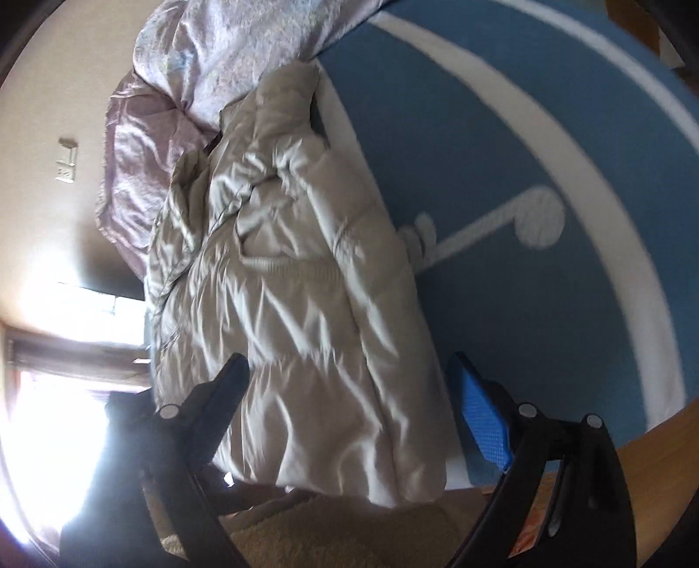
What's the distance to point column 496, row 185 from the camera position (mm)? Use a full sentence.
The camera is separated from point column 496, row 185 by 128 mm.

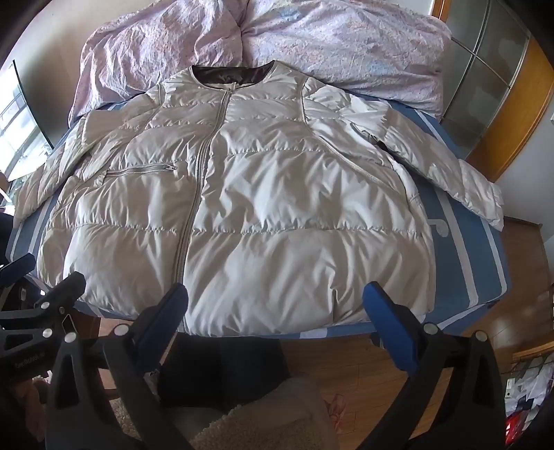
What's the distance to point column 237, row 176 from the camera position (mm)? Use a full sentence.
The camera is separated from point column 237, row 176 by 225 mm.

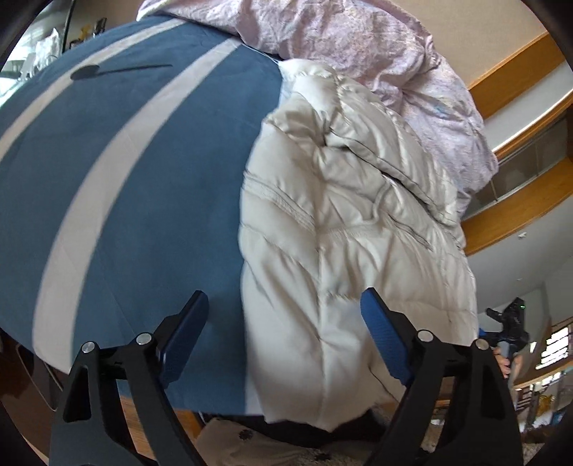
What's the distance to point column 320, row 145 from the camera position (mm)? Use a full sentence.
The camera is separated from point column 320, row 145 by 199 mm.

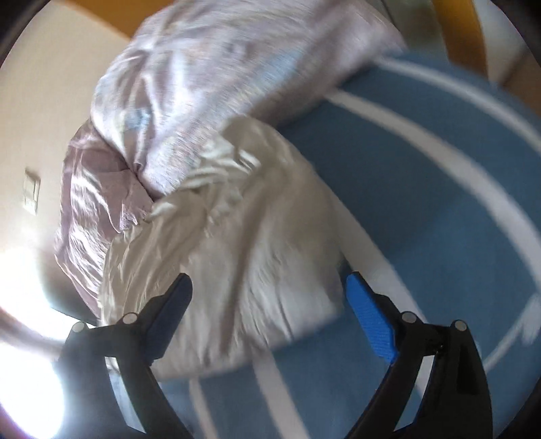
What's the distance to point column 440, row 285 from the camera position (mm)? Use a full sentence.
The camera is separated from point column 440, row 285 by 110 mm.

